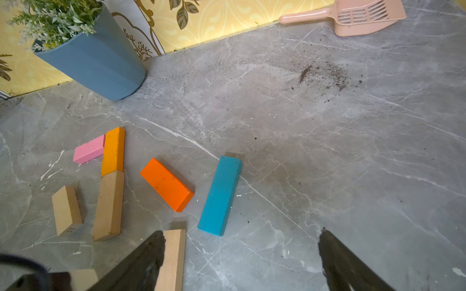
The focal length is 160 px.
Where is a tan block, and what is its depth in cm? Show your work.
Pixel: (107, 223)
Opposite edges: (96, 204), (122, 206)
Size in the image = sqrt((122 - 96)^2 + (206 - 204)^2) = 26 px
Physical size ≈ 3.6 cm
Distance = focal length * physical size / size in the image = 160 * 3.6 / 26 = 22.2 cm
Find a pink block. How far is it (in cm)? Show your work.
Pixel: (88, 150)
Opposite edges: (73, 158), (104, 143)
Size in the image = sqrt((104 - 73)^2 + (158 - 143)^2) = 34 px
Physical size ≈ 6.2 cm
Distance = focal length * physical size / size in the image = 160 * 6.2 / 34 = 29.2 cm
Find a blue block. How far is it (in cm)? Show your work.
Pixel: (214, 217)
Opposite edges: (209, 191), (232, 198)
Size in the image = sqrt((232 - 209)^2 + (198 - 191)^2) = 24 px
Physical size ≈ 3.1 cm
Distance = focal length * physical size / size in the image = 160 * 3.1 / 24 = 20.7 cm
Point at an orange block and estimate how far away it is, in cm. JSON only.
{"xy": [175, 193], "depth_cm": 22.1}
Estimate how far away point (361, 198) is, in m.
0.182
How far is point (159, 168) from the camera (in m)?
0.243
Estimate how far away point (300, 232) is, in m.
0.181
